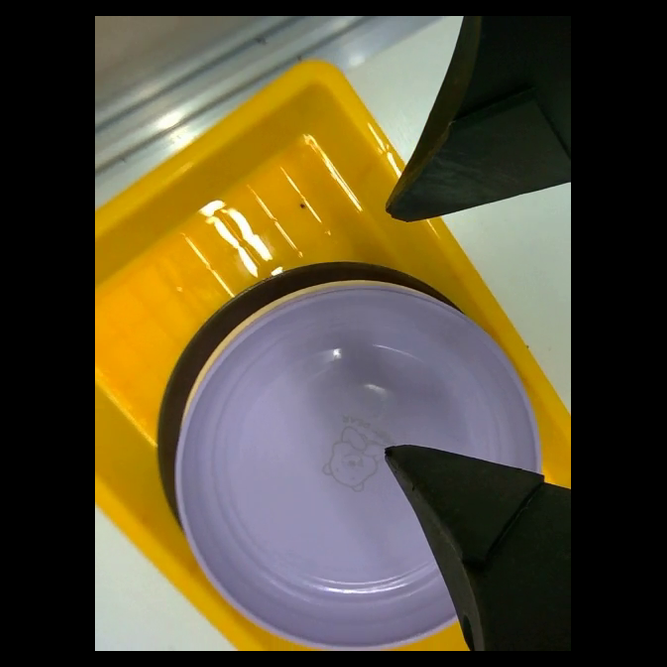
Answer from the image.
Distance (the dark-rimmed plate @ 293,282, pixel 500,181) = 13.5 centimeters
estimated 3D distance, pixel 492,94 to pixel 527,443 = 19.6 centimeters
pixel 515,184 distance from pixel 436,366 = 12.6 centimeters
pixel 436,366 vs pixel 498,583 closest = pixel 498,583
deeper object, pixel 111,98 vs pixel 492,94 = pixel 111,98
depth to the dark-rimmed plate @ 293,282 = 22.4 centimeters
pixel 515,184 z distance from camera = 11.4 centimeters
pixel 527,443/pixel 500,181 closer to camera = pixel 500,181
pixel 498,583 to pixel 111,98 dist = 31.8 centimeters
